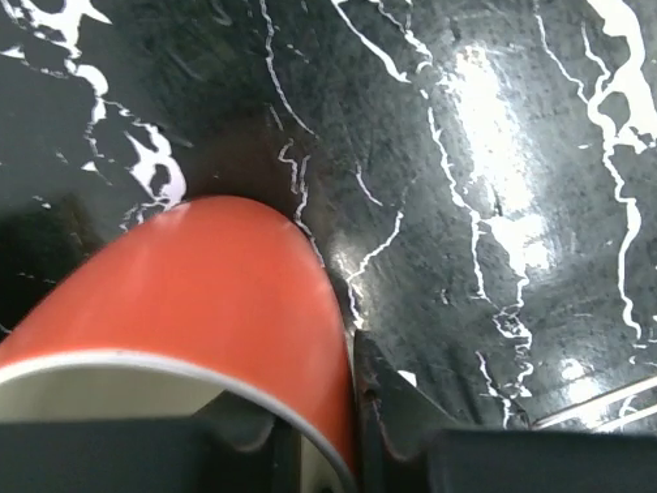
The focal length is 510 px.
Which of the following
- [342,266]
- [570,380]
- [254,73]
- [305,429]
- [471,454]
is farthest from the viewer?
[570,380]

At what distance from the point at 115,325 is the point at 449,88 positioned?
4.93 inches

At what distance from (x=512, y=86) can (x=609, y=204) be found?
0.056m

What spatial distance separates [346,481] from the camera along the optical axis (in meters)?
0.086

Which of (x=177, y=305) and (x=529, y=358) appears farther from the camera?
(x=529, y=358)

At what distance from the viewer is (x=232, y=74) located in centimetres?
16.1

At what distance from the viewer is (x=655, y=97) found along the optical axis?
162 millimetres

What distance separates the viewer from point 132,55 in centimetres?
15.8

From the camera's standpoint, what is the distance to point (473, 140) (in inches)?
6.63

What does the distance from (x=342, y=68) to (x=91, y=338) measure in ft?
0.376

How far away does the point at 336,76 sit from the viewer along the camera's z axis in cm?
16.1

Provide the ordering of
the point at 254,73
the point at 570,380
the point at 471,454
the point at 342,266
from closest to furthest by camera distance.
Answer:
1. the point at 471,454
2. the point at 254,73
3. the point at 342,266
4. the point at 570,380

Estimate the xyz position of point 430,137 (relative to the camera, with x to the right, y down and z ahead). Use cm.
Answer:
(3.4, -3.6, 16.8)

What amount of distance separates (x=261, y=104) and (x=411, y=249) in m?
0.072

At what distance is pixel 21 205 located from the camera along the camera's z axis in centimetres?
17.8

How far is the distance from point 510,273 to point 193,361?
0.464 ft

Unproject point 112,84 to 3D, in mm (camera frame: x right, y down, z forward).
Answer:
(-67, -51, 162)

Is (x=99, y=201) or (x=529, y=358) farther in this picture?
(x=529, y=358)

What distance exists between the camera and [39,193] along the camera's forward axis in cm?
17.6

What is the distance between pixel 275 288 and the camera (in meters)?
0.108

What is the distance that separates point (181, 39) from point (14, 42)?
0.050m

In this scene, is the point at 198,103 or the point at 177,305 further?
the point at 198,103

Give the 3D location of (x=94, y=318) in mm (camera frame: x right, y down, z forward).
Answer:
(-38, 12, 83)
